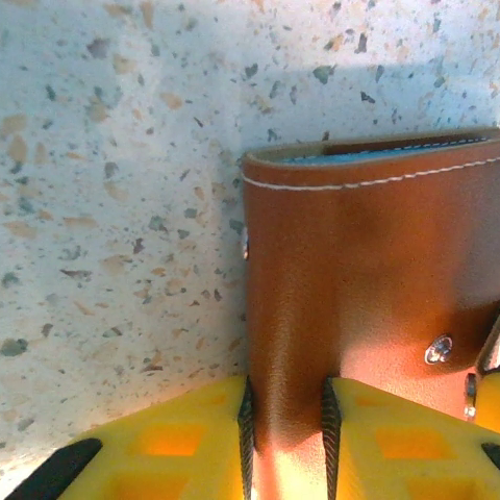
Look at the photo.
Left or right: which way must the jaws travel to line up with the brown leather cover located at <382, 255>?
Right, judging by the image.
